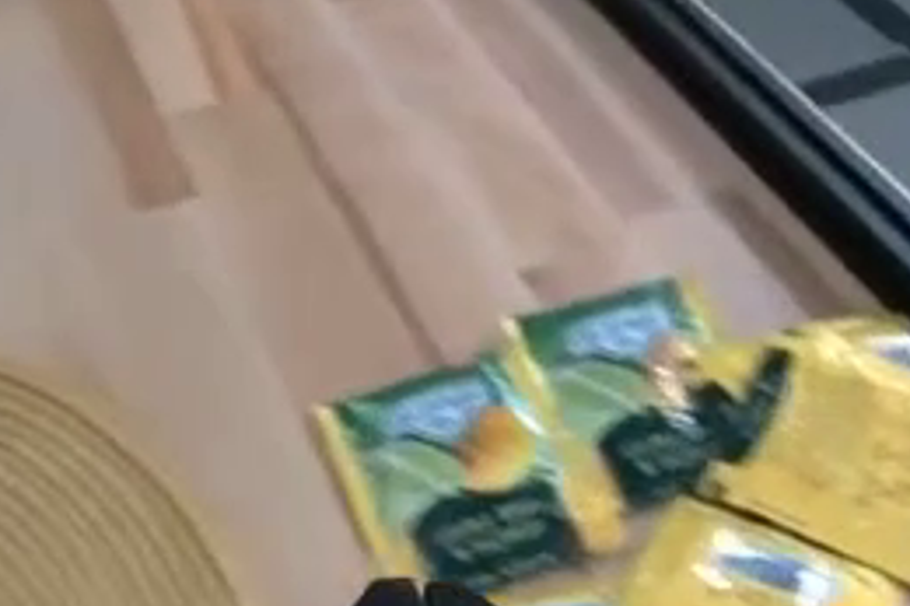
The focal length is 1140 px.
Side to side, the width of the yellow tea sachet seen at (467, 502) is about 6.1 centimetres.
